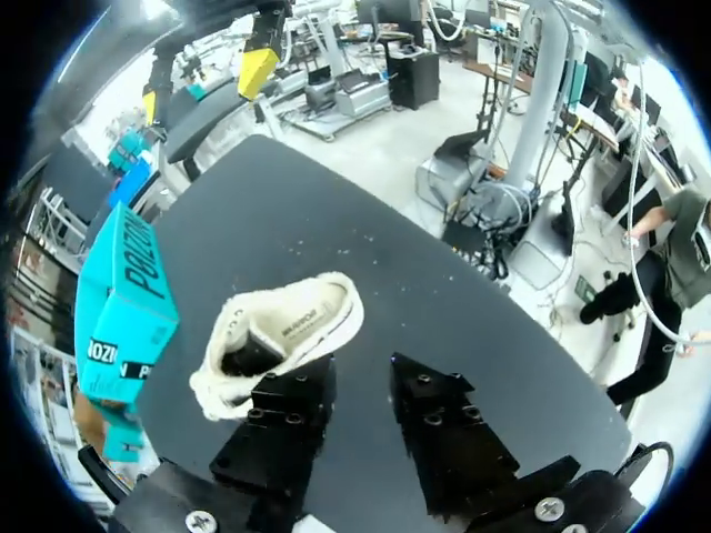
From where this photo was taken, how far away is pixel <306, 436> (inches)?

2.5

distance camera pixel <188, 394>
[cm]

27.2

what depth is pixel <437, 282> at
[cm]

29.0

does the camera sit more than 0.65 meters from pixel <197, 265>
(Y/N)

N.

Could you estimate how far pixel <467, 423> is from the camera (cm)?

6.3

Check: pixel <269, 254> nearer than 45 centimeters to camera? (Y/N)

Y.

